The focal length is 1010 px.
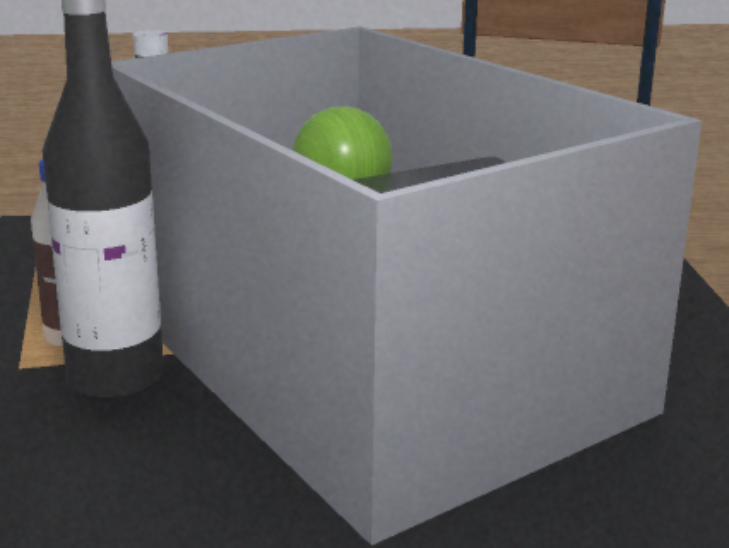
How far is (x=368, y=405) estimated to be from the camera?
582mm

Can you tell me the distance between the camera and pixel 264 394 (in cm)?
69.3

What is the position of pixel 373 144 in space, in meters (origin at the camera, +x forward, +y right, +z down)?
(0.742, 0.007, -0.095)

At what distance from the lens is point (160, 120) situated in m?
0.733

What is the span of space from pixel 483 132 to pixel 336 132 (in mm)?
150

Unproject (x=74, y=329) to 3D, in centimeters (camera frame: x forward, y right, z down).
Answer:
(73.9, -21.4, 4.1)

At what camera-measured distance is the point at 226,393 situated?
74.6cm

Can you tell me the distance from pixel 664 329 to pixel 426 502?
8.50 inches

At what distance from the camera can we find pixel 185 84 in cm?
84.7

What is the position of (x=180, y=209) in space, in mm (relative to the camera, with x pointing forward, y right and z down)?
(739, -136, -47)

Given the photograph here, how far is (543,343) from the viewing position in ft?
2.125

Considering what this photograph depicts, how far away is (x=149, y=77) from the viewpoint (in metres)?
0.825

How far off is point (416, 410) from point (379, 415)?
0.028 metres

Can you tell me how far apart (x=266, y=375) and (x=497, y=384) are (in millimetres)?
156

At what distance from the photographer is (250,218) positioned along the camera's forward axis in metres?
0.649

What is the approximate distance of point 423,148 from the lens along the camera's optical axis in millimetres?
897
